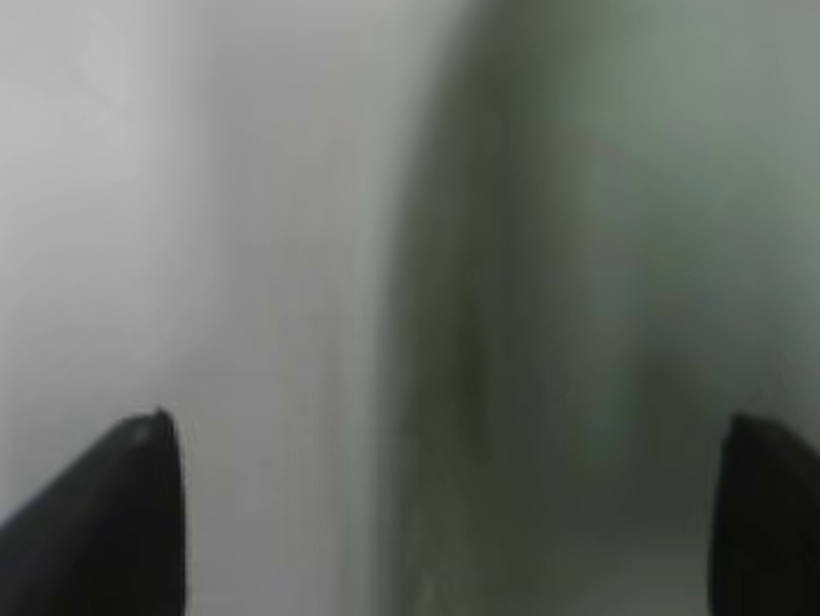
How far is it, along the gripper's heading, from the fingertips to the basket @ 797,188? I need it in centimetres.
The basket @ 797,188: 4.0 cm.

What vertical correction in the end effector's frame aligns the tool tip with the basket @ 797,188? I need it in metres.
Move the gripper 0.021 m up.

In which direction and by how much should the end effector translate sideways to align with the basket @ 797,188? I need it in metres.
About 0.046 m right, I think.

